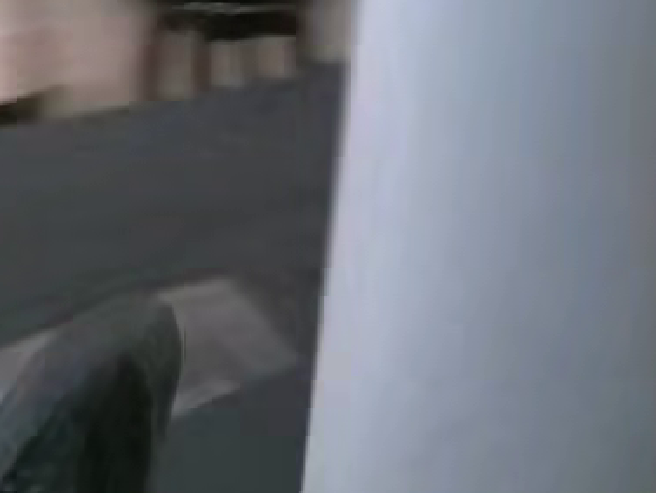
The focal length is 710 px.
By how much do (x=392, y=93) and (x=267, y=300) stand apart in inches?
9.17

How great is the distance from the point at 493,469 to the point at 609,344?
14 mm

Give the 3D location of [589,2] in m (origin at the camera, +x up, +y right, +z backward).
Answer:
(0.015, 0.016, -0.042)

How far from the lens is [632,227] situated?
0.048 meters

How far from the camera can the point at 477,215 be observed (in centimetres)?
4.8

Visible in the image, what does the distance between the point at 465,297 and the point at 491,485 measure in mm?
16

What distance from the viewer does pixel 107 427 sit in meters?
0.072

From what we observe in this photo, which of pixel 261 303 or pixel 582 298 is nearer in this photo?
pixel 582 298

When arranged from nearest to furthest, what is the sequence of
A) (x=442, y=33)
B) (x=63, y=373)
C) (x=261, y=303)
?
(x=442, y=33)
(x=63, y=373)
(x=261, y=303)

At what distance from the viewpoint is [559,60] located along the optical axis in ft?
0.144

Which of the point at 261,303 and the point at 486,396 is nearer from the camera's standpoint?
the point at 486,396

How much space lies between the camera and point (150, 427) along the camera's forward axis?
0.079 m

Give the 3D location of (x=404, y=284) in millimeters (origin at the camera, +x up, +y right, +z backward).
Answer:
(-3, 6, -52)

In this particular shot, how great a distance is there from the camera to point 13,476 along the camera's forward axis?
63 mm

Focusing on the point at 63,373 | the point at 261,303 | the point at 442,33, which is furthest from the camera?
the point at 261,303

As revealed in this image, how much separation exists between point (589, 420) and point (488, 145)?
2.3 centimetres

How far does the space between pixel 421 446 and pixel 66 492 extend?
1.34 inches

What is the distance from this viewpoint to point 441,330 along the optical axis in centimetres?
5.2

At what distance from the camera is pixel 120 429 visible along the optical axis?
0.074 metres

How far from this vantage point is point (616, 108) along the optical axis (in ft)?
0.147

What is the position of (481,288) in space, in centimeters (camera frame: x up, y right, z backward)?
(-0.3, 1.1, -5.0)

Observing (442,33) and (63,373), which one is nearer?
(442,33)
